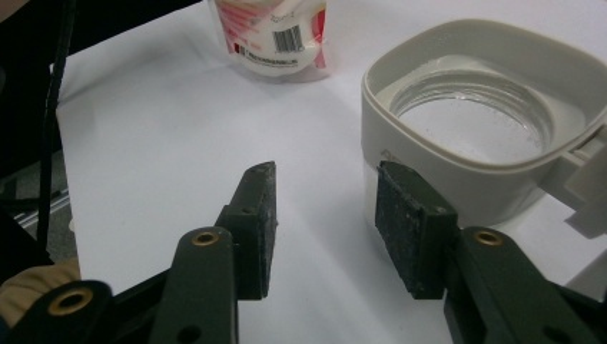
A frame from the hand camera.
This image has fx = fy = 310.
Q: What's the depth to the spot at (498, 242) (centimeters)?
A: 6.6 centimeters
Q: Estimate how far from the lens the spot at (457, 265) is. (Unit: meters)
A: 0.068 meters
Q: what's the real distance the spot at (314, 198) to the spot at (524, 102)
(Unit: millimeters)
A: 131 millimeters
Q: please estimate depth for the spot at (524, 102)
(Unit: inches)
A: 5.1 inches
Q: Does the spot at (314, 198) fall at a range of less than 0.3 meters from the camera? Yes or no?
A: Yes
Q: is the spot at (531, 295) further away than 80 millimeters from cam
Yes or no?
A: No
